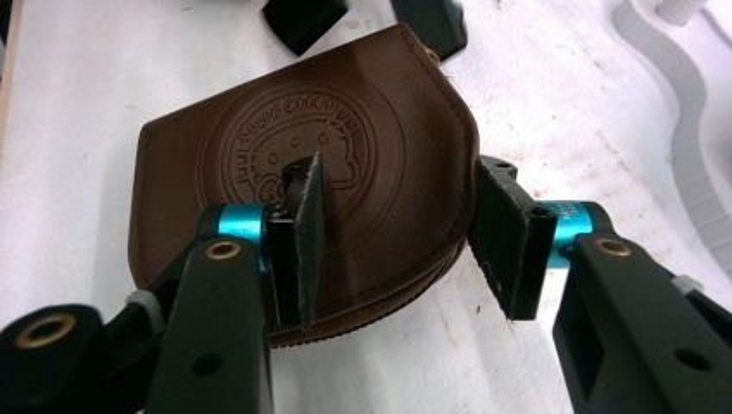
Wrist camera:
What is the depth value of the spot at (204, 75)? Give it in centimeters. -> 17.3 cm
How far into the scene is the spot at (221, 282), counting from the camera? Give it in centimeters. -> 6.3 cm
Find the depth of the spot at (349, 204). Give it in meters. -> 0.098 m
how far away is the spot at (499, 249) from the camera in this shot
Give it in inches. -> 3.4 in
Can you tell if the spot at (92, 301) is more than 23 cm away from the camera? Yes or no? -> No
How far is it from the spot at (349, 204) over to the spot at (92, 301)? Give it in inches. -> 3.6 in
